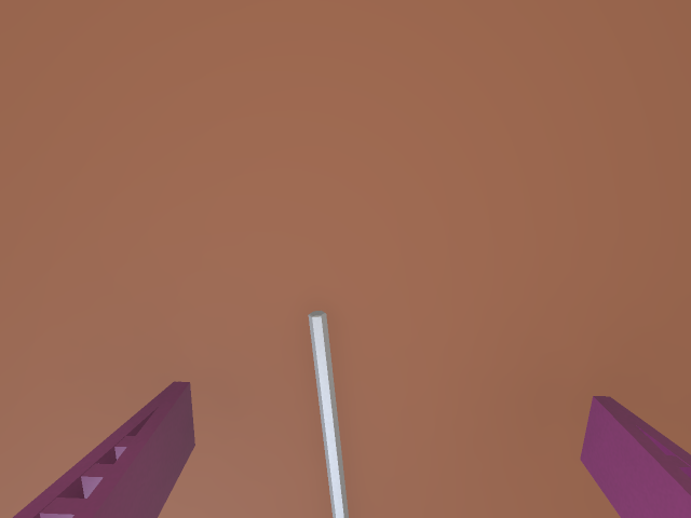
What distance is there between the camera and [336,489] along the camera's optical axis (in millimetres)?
115

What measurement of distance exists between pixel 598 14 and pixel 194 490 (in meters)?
0.16

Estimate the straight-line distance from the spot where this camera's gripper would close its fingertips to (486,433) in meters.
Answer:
0.03

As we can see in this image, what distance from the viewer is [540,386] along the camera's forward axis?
0.11 meters

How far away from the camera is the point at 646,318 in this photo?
10.7 centimetres

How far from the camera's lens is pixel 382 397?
0.369ft

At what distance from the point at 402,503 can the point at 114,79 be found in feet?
0.43

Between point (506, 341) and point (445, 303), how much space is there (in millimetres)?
19

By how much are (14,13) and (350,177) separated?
0.08m

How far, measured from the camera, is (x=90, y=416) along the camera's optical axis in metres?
0.12

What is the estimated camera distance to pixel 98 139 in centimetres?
9.7

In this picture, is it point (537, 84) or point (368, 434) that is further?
point (368, 434)

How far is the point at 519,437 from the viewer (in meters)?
0.12

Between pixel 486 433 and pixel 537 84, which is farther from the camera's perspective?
pixel 486 433

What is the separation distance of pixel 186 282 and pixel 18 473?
0.08 m

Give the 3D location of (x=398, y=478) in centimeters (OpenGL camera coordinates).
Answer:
(1.5, -6.2, -11.9)

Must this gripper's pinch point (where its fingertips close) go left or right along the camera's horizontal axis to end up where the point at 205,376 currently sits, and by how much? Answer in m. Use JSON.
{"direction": "left", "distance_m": 0.047}

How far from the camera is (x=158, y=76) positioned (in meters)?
0.09

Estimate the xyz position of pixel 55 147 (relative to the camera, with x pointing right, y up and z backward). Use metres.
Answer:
(-0.067, 0.026, -0.098)

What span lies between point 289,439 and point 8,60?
11.3 centimetres

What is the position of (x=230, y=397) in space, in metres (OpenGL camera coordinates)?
(-0.031, -0.037, -0.113)

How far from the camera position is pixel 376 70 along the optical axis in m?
0.09

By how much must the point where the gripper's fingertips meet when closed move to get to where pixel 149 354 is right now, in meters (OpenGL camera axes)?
(-0.062, 0.015, -0.007)
